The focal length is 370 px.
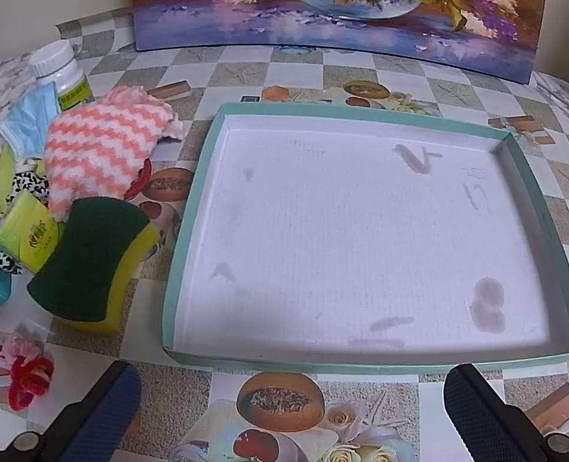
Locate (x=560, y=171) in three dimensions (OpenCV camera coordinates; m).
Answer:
(0.317, -0.076, 0.329)

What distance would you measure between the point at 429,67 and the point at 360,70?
0.104 meters

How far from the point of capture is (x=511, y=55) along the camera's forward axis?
1.354ft

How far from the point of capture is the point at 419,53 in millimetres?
439

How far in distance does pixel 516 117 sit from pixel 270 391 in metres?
0.422

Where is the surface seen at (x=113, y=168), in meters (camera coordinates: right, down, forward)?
(-0.135, -0.051, 0.263)

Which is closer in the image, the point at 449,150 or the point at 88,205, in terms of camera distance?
the point at 88,205

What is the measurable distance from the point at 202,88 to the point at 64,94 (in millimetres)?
158

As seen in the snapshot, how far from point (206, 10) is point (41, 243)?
14.73 inches

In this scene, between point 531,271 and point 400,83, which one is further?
point 400,83

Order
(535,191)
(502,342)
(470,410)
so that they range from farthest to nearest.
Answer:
(535,191)
(502,342)
(470,410)

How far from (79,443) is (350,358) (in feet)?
0.592

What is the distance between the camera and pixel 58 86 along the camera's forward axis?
1.001 ft

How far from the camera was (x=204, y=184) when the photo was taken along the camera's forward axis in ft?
0.898

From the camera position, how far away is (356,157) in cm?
31.9

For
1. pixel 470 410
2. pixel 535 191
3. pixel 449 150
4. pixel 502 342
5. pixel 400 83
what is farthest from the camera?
pixel 400 83

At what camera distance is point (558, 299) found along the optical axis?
0.226 m

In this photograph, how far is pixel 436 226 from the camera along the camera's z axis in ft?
0.907

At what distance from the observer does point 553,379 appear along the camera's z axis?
7.88 inches

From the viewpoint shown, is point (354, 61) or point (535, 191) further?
point (354, 61)

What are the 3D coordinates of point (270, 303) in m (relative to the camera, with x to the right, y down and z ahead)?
(-0.009, 0.048, 0.238)

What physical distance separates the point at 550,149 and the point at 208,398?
447mm

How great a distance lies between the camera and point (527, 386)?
0.655 ft
